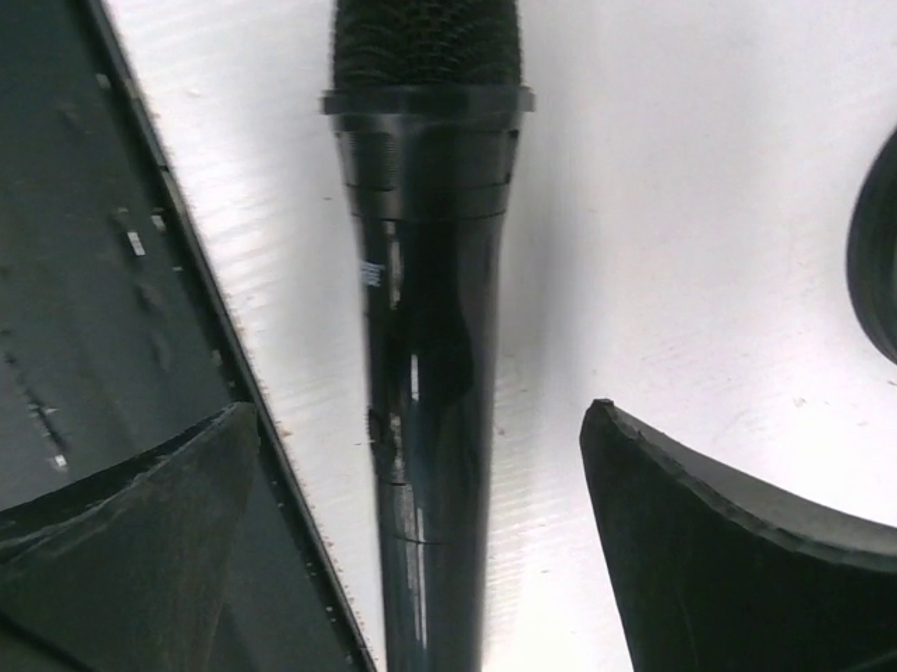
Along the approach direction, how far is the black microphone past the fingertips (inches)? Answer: 1.5
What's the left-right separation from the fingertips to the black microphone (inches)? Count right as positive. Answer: 0.1
